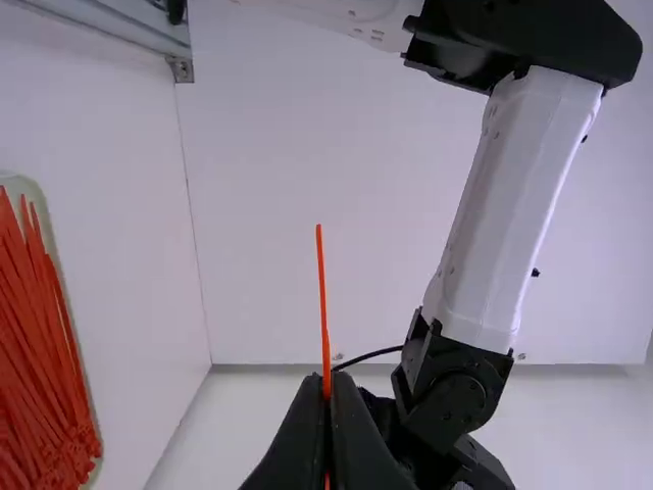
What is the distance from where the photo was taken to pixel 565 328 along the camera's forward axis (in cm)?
87.7

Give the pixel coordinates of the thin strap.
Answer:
(323, 307)

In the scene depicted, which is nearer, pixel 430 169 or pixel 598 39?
pixel 598 39

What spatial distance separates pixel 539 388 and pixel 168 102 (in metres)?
0.960

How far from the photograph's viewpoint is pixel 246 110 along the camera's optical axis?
765 millimetres

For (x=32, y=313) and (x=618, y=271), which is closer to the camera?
(x=32, y=313)

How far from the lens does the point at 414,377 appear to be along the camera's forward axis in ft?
0.909

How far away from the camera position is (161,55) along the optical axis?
689 millimetres

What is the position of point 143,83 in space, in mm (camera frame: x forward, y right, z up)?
(633, -294, 266)

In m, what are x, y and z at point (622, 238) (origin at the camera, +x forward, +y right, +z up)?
(0.810, 0.604, 0.023)

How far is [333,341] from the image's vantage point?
91.7 centimetres

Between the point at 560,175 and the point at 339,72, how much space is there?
58.1 cm

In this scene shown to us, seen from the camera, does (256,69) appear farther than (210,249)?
No

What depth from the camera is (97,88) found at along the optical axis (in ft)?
1.686

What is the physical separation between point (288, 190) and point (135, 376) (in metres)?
0.430

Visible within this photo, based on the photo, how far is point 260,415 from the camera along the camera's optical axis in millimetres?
817

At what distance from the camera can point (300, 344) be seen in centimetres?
92.3

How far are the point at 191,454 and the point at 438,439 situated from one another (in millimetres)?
609
